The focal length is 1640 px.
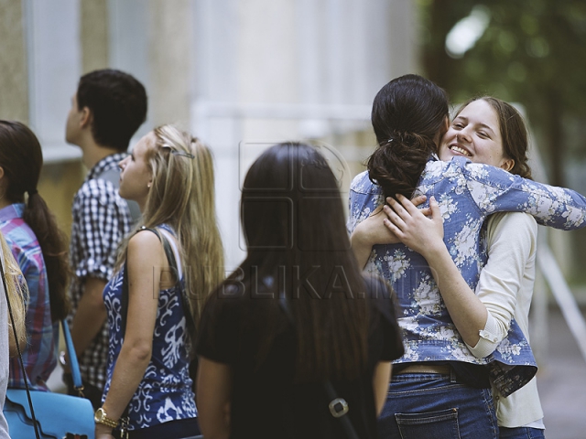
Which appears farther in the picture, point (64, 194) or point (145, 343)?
point (64, 194)

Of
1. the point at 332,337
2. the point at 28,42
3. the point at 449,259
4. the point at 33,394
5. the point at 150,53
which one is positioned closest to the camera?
the point at 332,337

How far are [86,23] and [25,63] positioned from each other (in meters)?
2.52

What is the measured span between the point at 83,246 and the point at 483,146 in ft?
7.85

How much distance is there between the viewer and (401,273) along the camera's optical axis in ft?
16.1

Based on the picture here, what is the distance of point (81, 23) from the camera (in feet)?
39.5

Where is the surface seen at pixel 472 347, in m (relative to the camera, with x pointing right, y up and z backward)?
(0.51, -0.37, -4.69)

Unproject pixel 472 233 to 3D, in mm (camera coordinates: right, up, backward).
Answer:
(531, -42, -4862)

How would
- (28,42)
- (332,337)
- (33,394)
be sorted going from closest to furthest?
(332,337) → (33,394) → (28,42)

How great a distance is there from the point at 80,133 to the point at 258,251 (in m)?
3.85

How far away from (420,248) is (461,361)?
0.34m

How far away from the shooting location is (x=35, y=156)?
6.20 metres

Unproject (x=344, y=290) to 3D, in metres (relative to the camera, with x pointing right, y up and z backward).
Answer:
(0.13, -0.17, -3.98)

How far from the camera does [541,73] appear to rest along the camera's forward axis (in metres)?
32.7

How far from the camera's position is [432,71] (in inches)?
1135

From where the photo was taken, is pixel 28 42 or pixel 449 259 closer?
pixel 449 259

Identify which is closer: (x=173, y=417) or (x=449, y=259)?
(x=449, y=259)

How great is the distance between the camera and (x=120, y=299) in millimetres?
5681

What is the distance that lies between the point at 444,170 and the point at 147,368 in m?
1.44

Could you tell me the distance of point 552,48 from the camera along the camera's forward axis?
3055cm

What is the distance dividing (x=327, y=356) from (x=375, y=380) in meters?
0.30

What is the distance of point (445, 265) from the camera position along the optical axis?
4656 millimetres

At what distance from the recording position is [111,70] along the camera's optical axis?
7.69m
